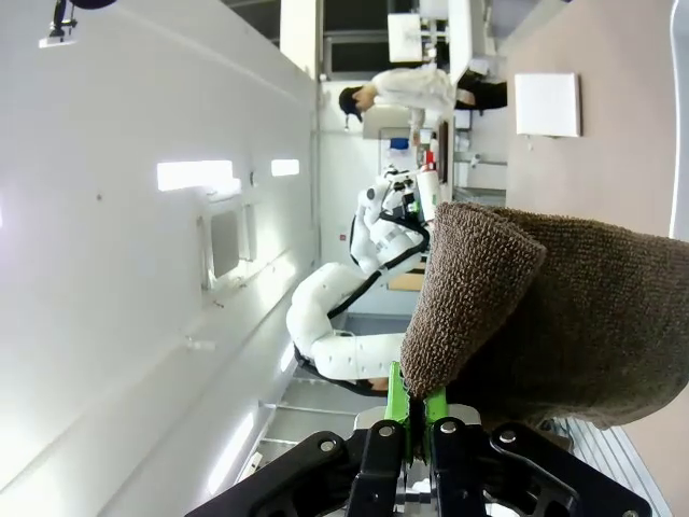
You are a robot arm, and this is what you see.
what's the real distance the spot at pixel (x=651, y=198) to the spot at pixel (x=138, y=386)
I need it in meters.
2.517
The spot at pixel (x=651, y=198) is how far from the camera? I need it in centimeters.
33.8
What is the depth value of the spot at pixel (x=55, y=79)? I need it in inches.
55.2
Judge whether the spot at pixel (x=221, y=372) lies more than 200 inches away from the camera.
no
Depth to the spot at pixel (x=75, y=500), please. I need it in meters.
1.459
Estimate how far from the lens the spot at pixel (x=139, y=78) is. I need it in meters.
2.040
